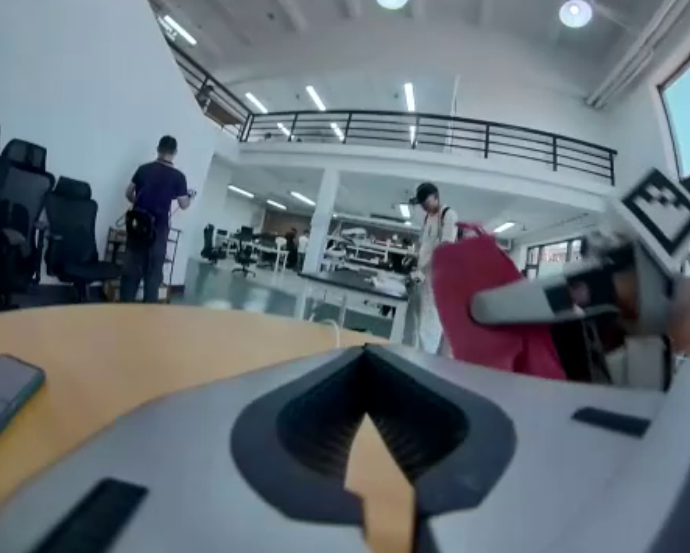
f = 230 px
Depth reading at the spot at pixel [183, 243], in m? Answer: Its depth is about 2.71 metres.
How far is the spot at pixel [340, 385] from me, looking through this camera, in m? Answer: Looks like 0.10 metres.
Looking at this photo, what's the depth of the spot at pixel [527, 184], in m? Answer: Roughly 3.00 metres.
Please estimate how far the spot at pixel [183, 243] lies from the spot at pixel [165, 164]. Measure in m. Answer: Looks like 1.26 metres.
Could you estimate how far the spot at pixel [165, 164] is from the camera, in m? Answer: 1.68 metres, roughly.
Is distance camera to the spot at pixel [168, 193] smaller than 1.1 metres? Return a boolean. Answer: False
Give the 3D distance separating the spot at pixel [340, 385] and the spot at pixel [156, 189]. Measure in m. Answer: 2.38 metres or so.
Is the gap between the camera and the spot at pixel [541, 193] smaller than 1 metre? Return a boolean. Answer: False
